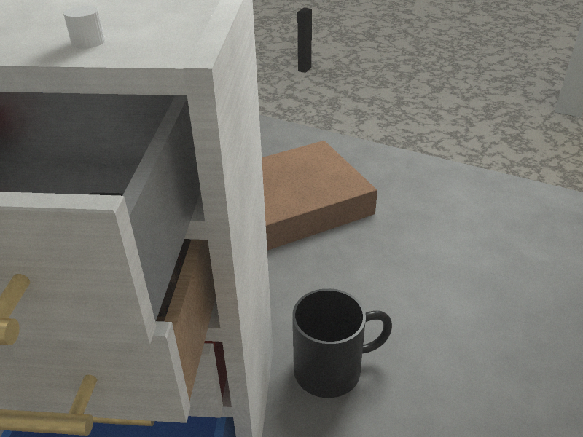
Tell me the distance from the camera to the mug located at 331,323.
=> 66.5 cm
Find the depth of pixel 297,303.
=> 61.7 cm
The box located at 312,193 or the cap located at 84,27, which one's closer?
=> the cap
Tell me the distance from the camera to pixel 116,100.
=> 37.8 cm
